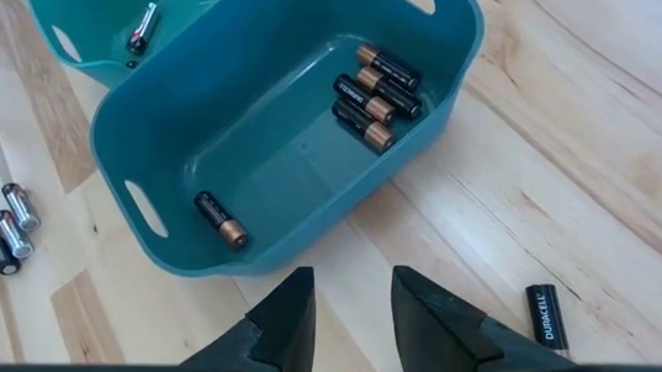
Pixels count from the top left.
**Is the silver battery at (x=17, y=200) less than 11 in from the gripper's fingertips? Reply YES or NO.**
NO

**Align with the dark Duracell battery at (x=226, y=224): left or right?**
left

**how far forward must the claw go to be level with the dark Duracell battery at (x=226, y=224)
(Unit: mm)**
approx. 150 mm

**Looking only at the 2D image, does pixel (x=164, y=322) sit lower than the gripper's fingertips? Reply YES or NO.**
YES

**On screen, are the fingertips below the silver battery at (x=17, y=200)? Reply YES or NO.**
YES

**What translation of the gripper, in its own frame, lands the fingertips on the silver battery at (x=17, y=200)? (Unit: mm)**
261 mm left / 47 mm down / 224 mm forward

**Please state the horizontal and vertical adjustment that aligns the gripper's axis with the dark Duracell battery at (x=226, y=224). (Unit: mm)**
68 mm left / 41 mm down

